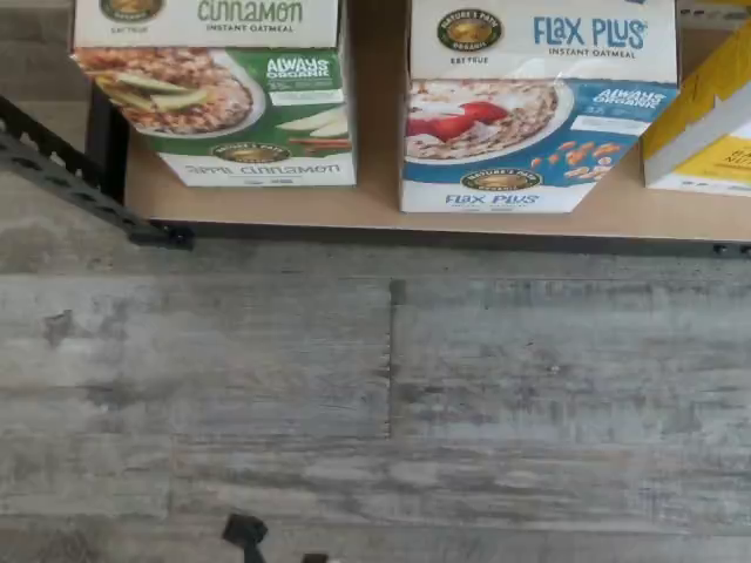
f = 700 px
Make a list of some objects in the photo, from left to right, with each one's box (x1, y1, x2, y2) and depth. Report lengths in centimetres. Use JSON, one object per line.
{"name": "green oatmeal box", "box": [73, 0, 356, 188], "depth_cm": 36.0}
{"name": "blue oatmeal box", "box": [401, 0, 678, 213], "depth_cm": 35.0}
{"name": "yellow box", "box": [643, 22, 751, 196], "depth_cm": 43.3}

